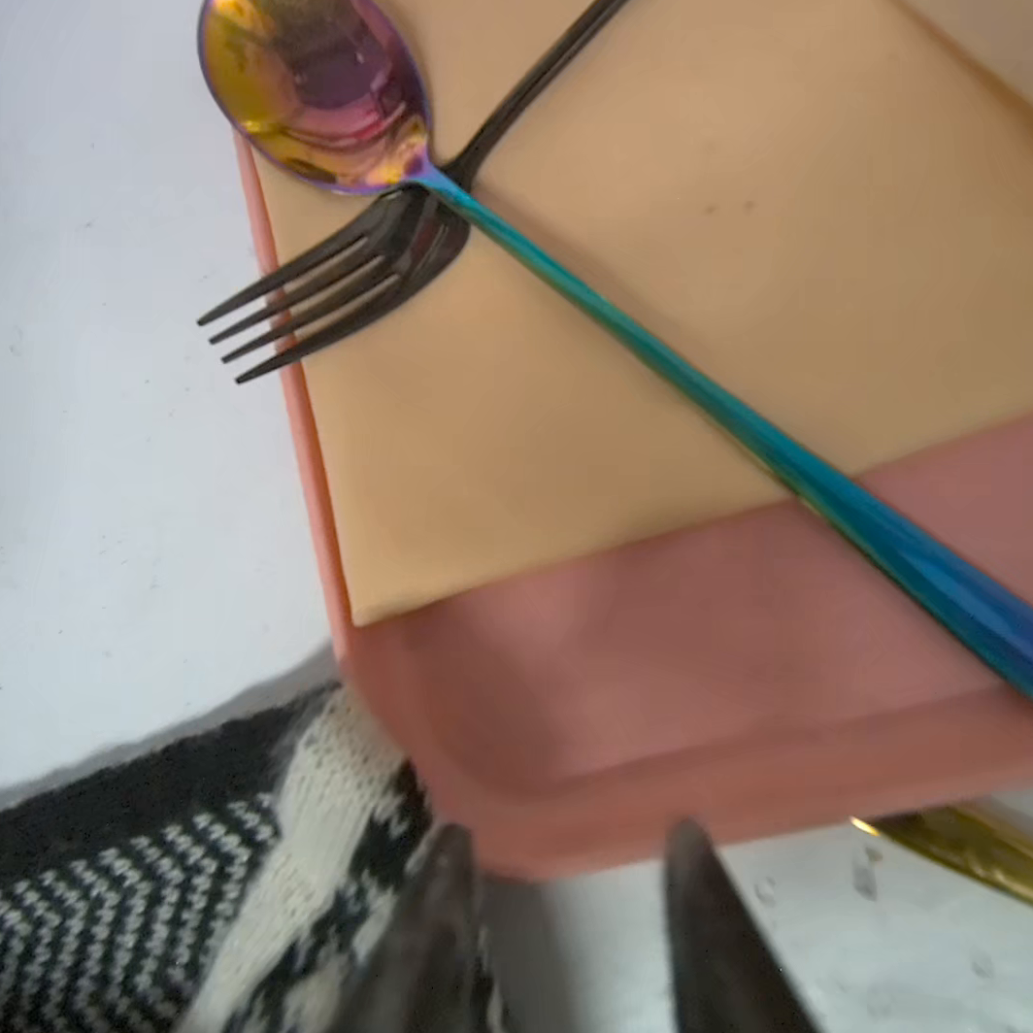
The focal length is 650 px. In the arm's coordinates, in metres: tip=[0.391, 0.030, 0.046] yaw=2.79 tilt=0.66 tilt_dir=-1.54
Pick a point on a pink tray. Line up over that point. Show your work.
Pink tray: at (734, 744)
Where the gripper would land: (605, 793)
Offset right in the picture ≈ 0.023 m
Offset up in the picture ≈ 0.010 m
Picture right, in the arm's axes = (cos(yaw), sin(yaw)) = (cos(2.79), sin(2.79)) = (-0.939, 0.344)
Picture up, in the arm's axes = (-sin(yaw), cos(yaw)) = (-0.344, -0.939)
Move = offset right × picture right + offset up × picture up = 0.023 × (-0.939, 0.344) + 0.010 × (-0.344, -0.939) = (-0.025, -0.001) m
New position = tip + move = (0.391, 0.030) + (-0.025, -0.001) = (0.366, 0.029) m
Length of the move = √((-0.025)² + (-0.001)²) = 0.025 m
Lined up before the move (within 0.02 m)? 0.025 ≥ 0.02, so no
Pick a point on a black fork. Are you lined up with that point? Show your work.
Black fork: at (331, 290)
Where the gripper would land: (605, 793)
Offset right in the picture ≈ -0.060 m
Offset up in the picture ≈ 0.097 m
Picture right, in the arm's axes = (cos(yaw), sin(yaw)) = (cos(2.79), sin(2.79)) = (-0.939, 0.344)
Picture up, in the arm's axes = (-sin(yaw), cos(yaw)) = (-0.344, -0.939)
Move = offset right × picture right + offset up × picture up = -0.060 × (-0.939, 0.344) + 0.097 × (-0.344, -0.939) = (0.023, -0.112) m
New position = tip + move = (0.391, 0.030) + (0.023, -0.112) = (0.414, -0.082) m
Length of the move = √(0.023² + (-0.112)²) = 0.114 m
Lined up (within 0.02 m)? 0.114 ≥ 0.02, so no
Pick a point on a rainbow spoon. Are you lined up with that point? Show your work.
Rainbow spoon: at (319, 77)
Where the gripper would land: (605, 793)
Offset right in the picture ≈ -0.057 m
Offset up in the picture ≈ 0.136 m
Picture right, in the arm's axes = (cos(yaw), sin(yaw)) = (cos(2.79), sin(2.79)) = (-0.939, 0.344)
Picture up, in the arm's axes = (-sin(yaw), cos(yaw)) = (-0.344, -0.939)
Move = offset right × picture right + offset up × picture up = -0.057 × (-0.939, 0.344) + 0.136 × (-0.344, -0.939) = (0.007, -0.147) m
New position = tip + move = (0.391, 0.030) + (0.007, -0.147) = (0.398, -0.117) m
Length of the move = √(0.007² + (-0.147)²) = 0.147 m
Lined up (within 0.02 m)? 0.147 ≥ 0.02, so no
